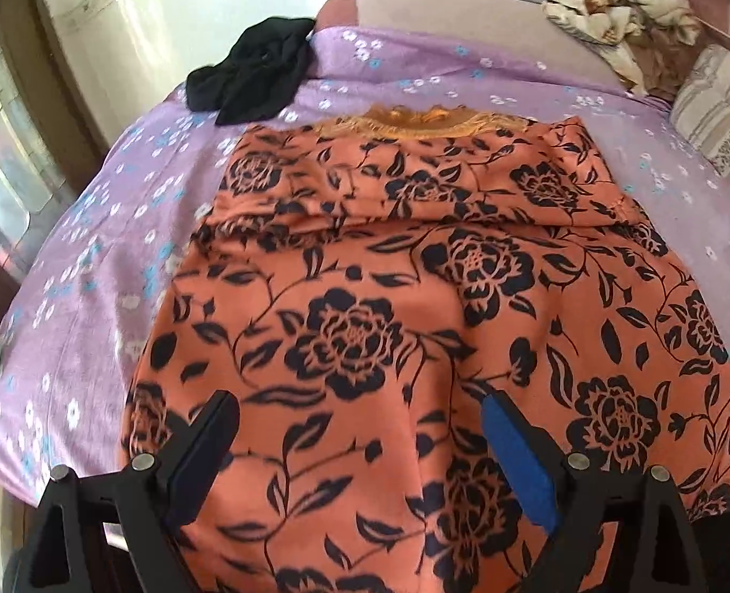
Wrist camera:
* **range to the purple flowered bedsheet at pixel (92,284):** 27.2 centimetres
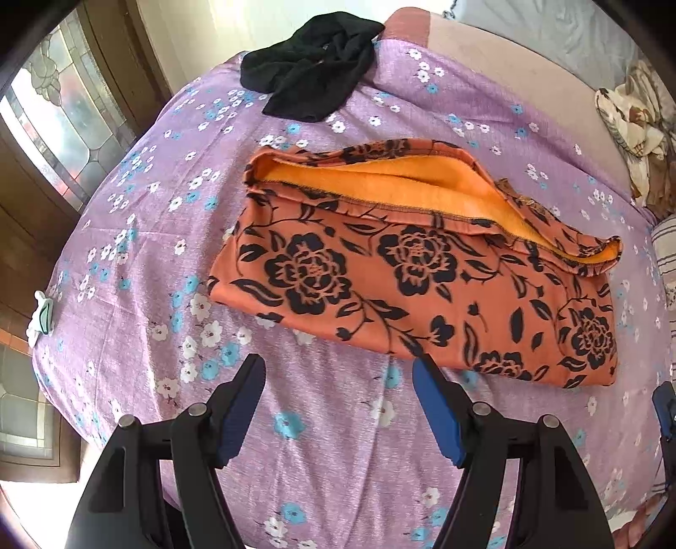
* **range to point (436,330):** 20.9 centimetres
